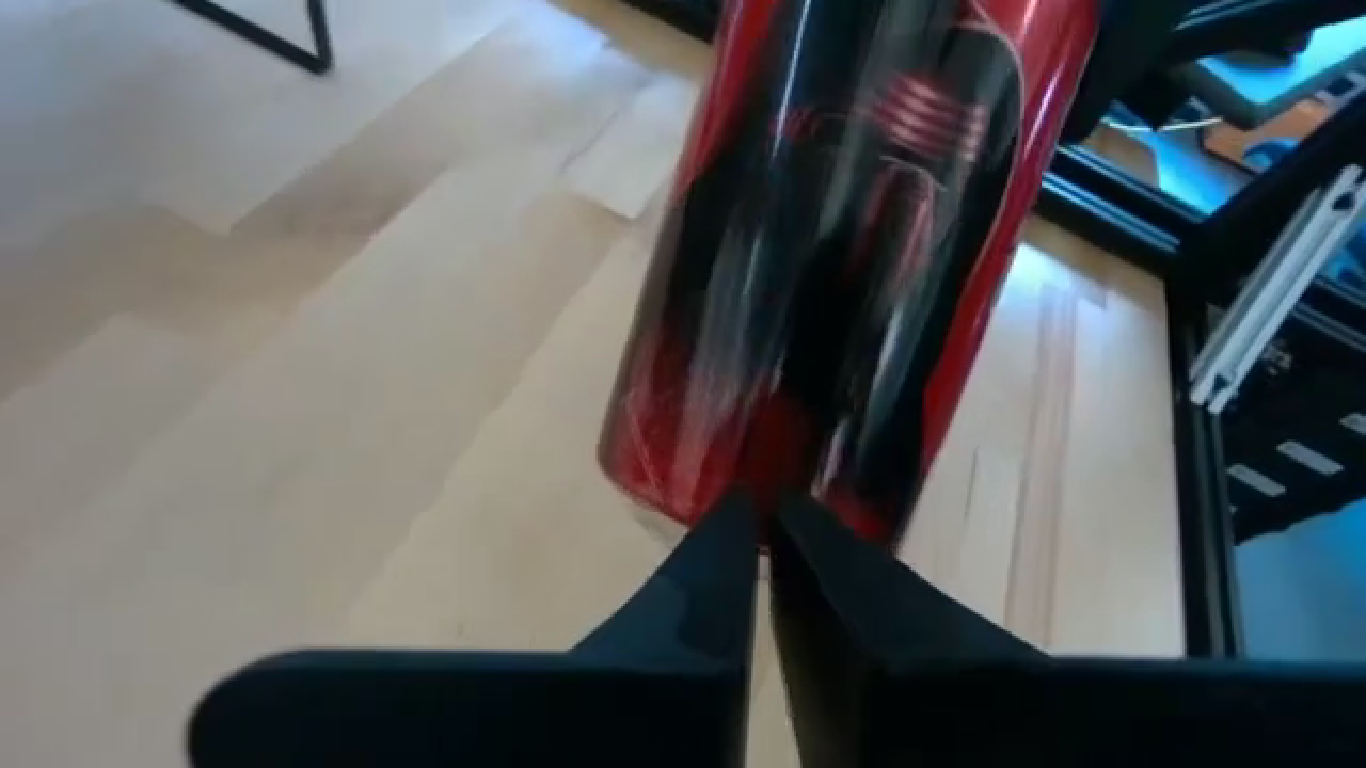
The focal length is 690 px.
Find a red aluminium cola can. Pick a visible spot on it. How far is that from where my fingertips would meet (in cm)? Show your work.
Where the fingertips would meet: at (753, 512), depth ≈ 11.0 cm
Red aluminium cola can: at (880, 118), depth ≈ 10.5 cm
Forward = object depth - fingertip depth = 10.5 - 11.0 = -0.5 cm
Right of the fingertips ≈ 1.9 cm
Down from the fingertips ≈ -6.1 cm
Distance = sqrt(forward^2 + right^2 + down^2) = sqrt((-0.5)^2 + 1.9^2 + (-6.1)^2) = 6.4 cm
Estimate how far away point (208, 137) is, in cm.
32.0
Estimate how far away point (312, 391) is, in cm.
26.9
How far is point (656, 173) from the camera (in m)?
0.39
